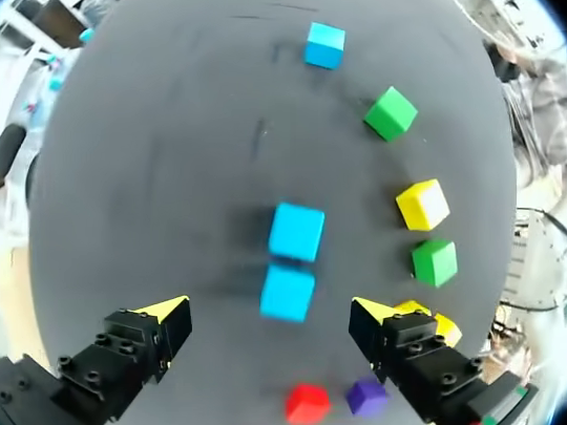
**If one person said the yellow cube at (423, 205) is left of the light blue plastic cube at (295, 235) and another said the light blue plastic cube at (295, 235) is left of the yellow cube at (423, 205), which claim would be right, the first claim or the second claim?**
The second claim

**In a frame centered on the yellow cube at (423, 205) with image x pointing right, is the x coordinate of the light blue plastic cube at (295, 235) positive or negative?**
Negative

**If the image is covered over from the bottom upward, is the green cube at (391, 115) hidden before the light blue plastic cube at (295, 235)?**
No

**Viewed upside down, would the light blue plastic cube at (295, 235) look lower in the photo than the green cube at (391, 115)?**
No

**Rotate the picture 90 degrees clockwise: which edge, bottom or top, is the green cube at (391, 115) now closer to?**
Bottom

